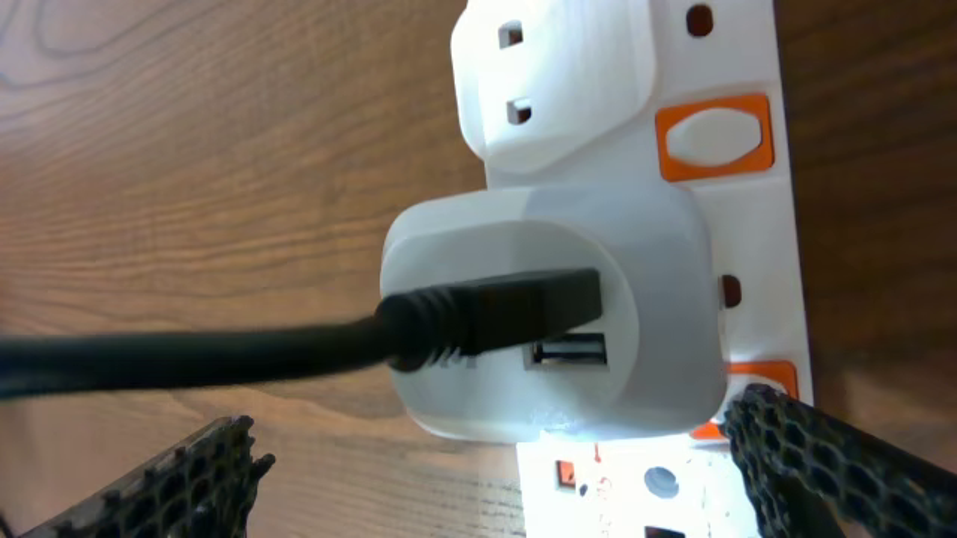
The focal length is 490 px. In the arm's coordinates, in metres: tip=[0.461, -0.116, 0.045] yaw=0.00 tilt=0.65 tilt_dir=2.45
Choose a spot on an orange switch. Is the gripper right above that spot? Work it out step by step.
Orange switch: at (693, 120)
Spot straight below the gripper: (472, 444)
Gap right in the picture ≈ 0.035 m
Gap up in the picture ≈ 0.064 m
Picture right, in the arm's axes = (cos(yaw), sin(yaw)) = (cos(0.00), sin(0.00)) = (1.000, 0.000)
Picture up, in the arm's axes = (-sin(yaw), cos(yaw)) = (0.000, 1.000)
Move = gap right × picture right + gap up × picture up = 0.035 × (1.000, 0.000) + 0.064 × (0.000, 1.000) = (0.035, 0.064) m
Target = tip + move = (0.461, -0.116) + (0.035, 0.064) = (0.496, -0.052) m
Length of the move = √(0.035² + 0.064²) = 0.073 m
Lined up (within 0.02 m)? 0.073 ≥ 0.02, so no
